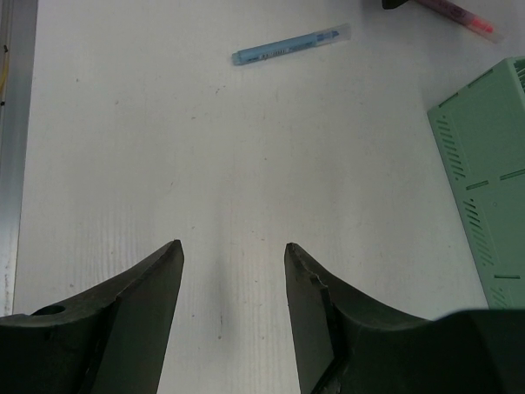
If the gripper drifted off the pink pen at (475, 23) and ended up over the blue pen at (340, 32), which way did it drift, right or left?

Left.

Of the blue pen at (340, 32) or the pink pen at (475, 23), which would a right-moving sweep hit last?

The pink pen.

